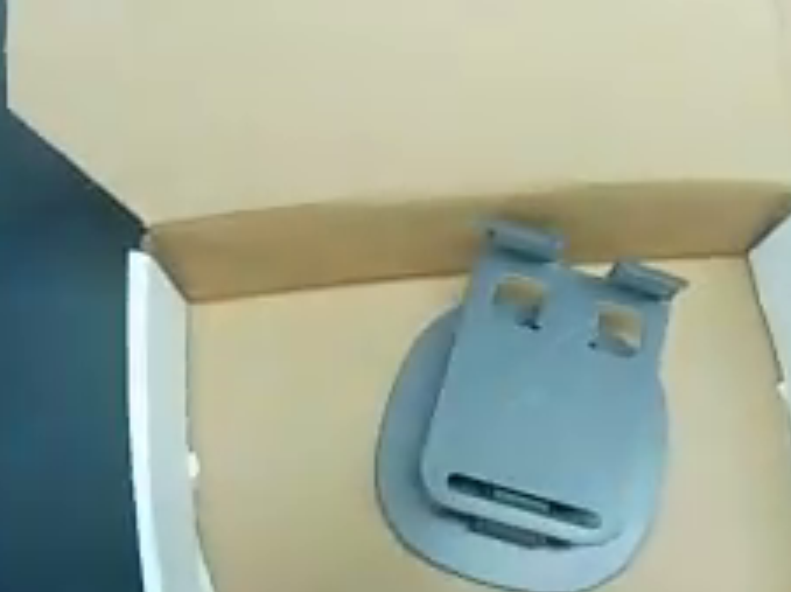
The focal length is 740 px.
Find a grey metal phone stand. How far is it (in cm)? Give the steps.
Pixel: (530, 439)
Opposite edges: (479, 583), (583, 271)
Apparent size = √((583 − 479)² + (583 − 271)²) = 329 px
True size ≈ 9.7 cm
Depth = focal length × true size ÷ apparent size = 740 × 9.7 ÷ 329 = 21.8 cm
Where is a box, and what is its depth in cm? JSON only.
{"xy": [285, 569], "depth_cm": 20.3}
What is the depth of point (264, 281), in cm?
21.6
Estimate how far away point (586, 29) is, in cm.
19.1
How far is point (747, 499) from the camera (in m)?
0.227
